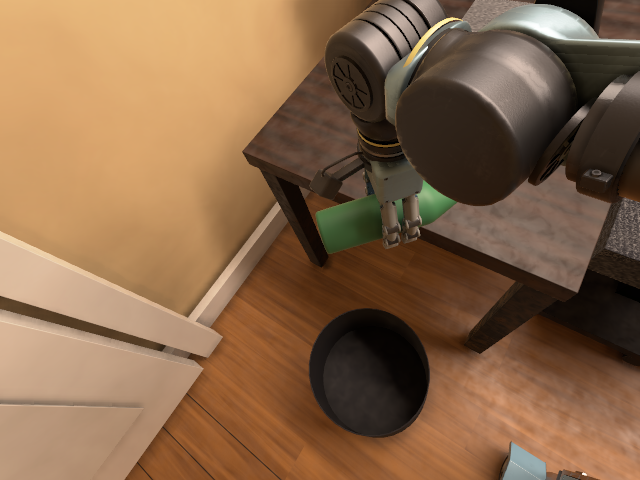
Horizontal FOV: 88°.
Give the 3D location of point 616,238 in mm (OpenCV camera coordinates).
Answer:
(639, -3, 711)

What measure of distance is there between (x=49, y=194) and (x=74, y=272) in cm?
19.5

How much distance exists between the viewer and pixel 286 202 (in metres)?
1.016

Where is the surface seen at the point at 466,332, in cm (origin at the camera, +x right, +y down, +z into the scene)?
(54.2, 34.2, 122.0)

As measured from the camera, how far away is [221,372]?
1.331m

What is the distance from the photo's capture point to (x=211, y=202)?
1.210 m

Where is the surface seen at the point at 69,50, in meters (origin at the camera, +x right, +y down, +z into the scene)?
(-0.524, -0.396, 0.690)

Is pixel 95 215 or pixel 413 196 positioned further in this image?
pixel 95 215

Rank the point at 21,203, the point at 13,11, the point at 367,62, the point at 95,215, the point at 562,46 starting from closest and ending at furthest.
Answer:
1. the point at 562,46
2. the point at 367,62
3. the point at 13,11
4. the point at 21,203
5. the point at 95,215

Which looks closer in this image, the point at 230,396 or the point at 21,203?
the point at 21,203

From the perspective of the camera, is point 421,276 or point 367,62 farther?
point 421,276

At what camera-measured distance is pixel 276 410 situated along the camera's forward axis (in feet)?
4.022

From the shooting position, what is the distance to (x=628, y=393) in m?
1.045

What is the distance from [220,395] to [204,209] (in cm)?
72.6

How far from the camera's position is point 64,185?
2.584ft

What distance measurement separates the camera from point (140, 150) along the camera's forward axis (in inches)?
35.67

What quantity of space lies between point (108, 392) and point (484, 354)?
121.0 centimetres

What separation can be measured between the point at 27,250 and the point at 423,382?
1180mm

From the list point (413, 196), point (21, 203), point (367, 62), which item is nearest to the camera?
point (367, 62)

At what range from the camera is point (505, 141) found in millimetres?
174

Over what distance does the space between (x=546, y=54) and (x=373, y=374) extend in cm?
119.5

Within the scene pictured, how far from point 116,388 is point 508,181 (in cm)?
113.5

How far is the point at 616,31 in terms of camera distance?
76.9 cm
